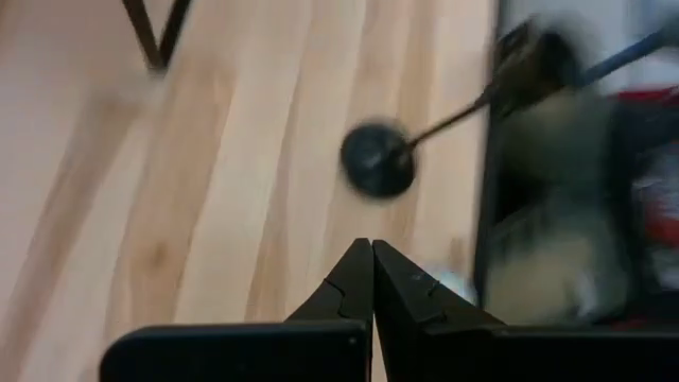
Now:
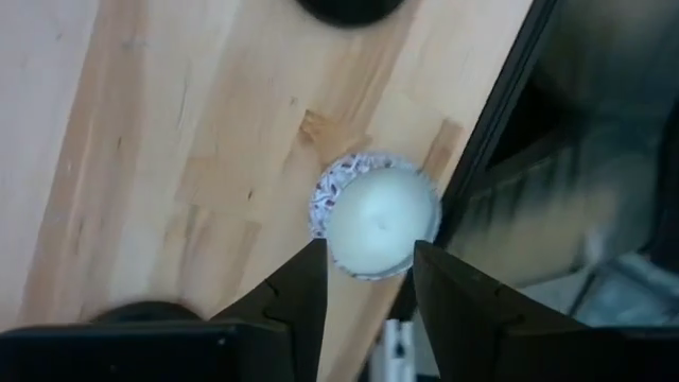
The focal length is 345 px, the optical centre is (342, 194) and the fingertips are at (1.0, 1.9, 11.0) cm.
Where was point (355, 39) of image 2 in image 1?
[391, 208]
